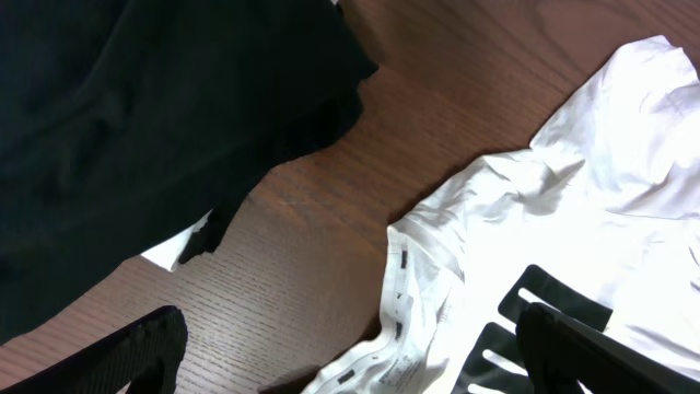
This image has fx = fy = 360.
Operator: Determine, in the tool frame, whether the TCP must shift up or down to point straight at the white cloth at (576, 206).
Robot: down
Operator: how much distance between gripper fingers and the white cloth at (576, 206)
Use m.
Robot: 0.276
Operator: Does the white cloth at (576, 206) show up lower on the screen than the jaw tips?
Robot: no
